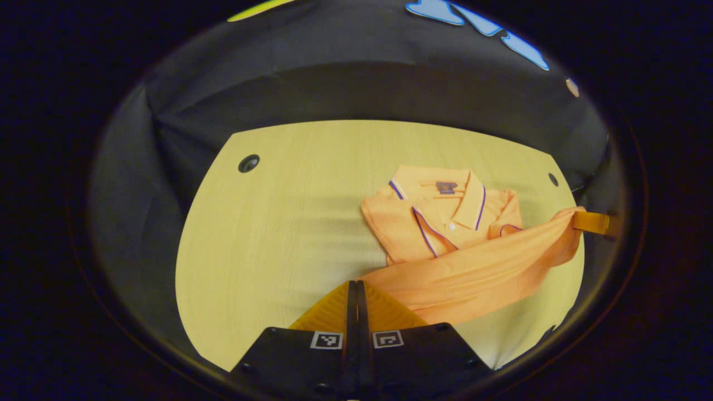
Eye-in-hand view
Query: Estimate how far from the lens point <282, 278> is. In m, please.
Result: It's 0.298 m away.
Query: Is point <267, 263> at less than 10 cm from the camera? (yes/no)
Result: No.
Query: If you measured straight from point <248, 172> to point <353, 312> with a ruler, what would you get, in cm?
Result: Close to 48.6 cm.
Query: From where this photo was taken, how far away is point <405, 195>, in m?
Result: The depth is 0.370 m.
